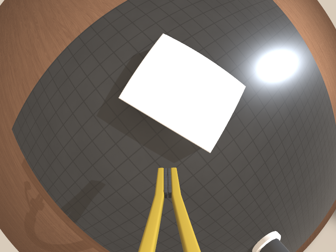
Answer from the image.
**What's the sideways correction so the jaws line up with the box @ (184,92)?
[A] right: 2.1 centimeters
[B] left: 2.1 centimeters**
A

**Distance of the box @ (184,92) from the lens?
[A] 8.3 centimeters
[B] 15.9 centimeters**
B

